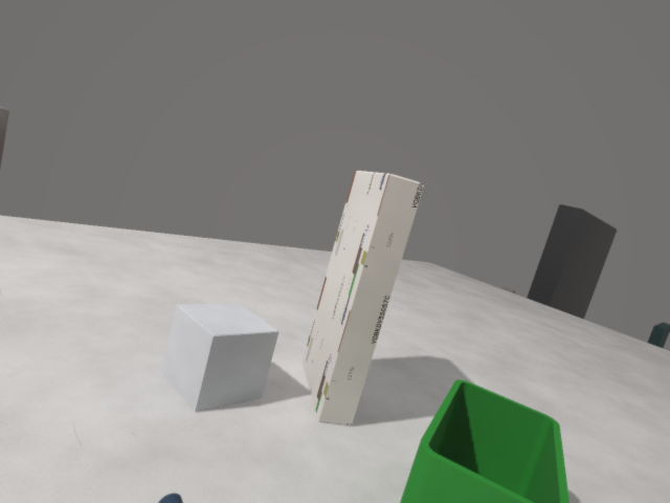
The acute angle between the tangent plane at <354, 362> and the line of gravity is 0 degrees.
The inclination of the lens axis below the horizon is 8 degrees.
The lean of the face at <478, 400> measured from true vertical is 0 degrees.
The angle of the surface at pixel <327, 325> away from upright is 0 degrees.
